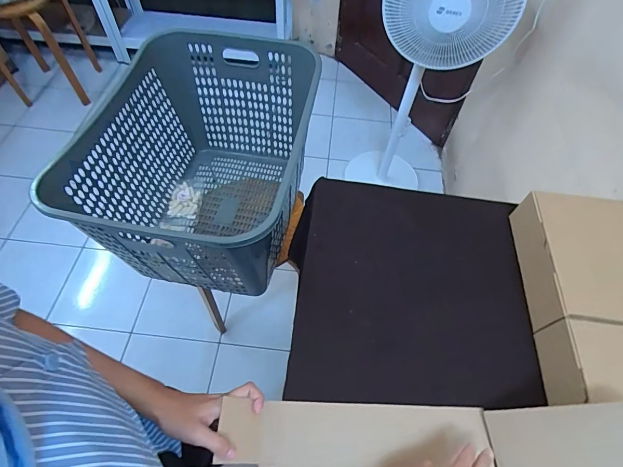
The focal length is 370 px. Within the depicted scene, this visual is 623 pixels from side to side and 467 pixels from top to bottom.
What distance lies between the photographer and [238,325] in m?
1.299

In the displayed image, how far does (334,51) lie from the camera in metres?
2.231

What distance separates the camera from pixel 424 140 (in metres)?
1.784

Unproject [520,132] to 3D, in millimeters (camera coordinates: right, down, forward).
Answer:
(722, -348, 1268)

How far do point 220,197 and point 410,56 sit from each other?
0.697 meters

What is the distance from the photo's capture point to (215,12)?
6.836ft

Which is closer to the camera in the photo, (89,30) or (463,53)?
(463,53)

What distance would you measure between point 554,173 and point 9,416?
4.904 ft

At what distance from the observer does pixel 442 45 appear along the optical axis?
1024 mm

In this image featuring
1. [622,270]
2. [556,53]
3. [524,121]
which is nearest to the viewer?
[622,270]

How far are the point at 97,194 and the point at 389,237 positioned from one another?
603 millimetres

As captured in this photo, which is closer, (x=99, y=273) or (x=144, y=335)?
(x=144, y=335)

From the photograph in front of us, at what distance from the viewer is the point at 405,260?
587 millimetres

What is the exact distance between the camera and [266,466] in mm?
424

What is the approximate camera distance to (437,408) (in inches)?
18.38

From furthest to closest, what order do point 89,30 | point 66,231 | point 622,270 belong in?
point 89,30 → point 66,231 → point 622,270

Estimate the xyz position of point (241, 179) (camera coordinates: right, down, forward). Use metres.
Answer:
(-0.207, -0.160, 1.083)

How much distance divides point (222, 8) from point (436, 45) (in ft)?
4.803

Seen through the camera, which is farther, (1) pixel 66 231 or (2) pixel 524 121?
(1) pixel 66 231

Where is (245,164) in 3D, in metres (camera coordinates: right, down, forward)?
(-0.197, -0.207, 1.104)

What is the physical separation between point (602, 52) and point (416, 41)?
18.60 inches

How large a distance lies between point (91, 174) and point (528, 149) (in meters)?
1.324

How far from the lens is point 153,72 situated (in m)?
0.897
